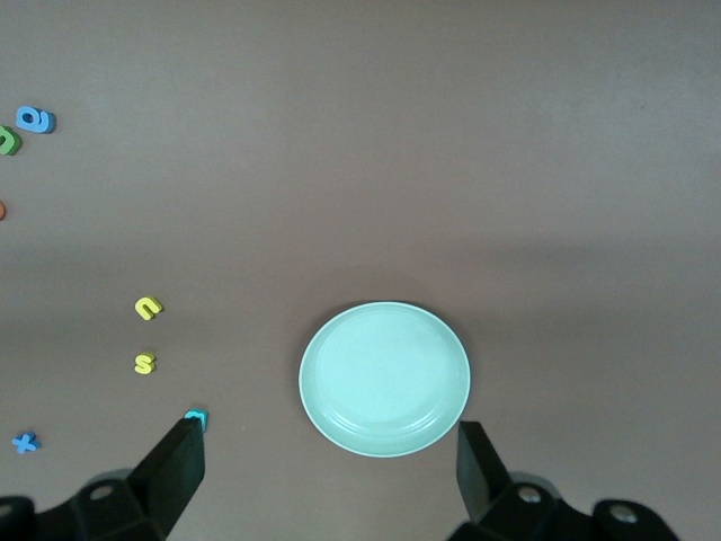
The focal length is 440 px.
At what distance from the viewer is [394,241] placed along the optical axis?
0.488 meters

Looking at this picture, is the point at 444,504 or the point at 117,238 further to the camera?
the point at 444,504

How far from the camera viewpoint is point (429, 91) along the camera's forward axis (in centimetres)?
45.0

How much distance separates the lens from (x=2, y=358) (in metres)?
0.528

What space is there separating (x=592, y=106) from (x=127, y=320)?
57.2 cm

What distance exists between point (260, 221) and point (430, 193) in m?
0.190

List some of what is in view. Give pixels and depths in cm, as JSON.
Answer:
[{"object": "green plate", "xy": [385, 379], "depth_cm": 52.6}]

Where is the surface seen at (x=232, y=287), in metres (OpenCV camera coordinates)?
(-0.151, 0.018, 0.504)

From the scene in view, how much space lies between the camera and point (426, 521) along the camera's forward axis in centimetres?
57.9

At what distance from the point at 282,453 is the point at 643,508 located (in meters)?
0.522

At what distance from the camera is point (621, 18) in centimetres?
43.2

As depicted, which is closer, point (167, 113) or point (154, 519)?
point (154, 519)

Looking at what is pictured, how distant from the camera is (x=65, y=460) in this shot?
1.847 ft

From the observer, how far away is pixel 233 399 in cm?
53.9

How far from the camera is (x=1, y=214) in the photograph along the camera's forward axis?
0.483 m

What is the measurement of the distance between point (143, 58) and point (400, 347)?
0.417 m

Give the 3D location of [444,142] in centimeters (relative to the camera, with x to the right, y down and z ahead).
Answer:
(8.6, -13.7, 46.1)

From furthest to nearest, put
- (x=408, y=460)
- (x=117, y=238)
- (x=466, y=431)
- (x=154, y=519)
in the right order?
(x=408, y=460)
(x=117, y=238)
(x=466, y=431)
(x=154, y=519)
